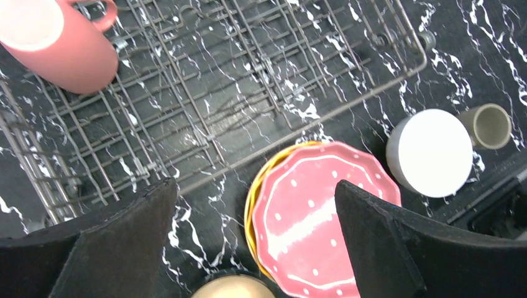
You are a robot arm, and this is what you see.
**Would the pink mug be in the half of this photo touching the neighbouring image if the neighbour went on the right?**
no

**Which way should the gripper drift, left or right, to steer clear of the pink mug?**
right

